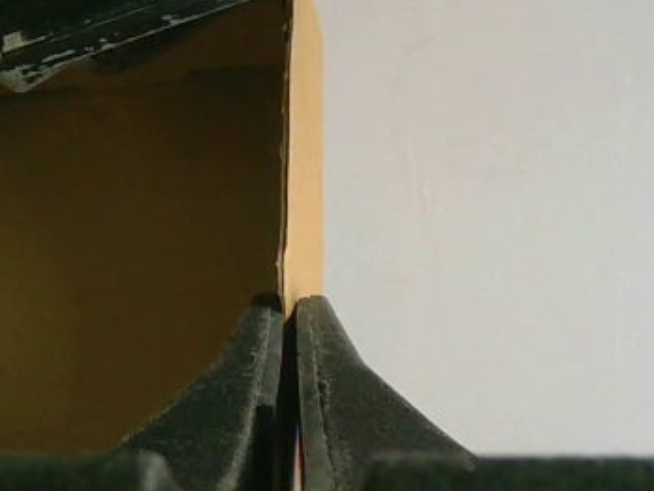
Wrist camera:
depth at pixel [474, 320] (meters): 0.648
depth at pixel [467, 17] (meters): 0.560
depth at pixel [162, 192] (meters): 0.194
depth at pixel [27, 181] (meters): 0.197
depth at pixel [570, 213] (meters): 0.604
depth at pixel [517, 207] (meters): 0.608
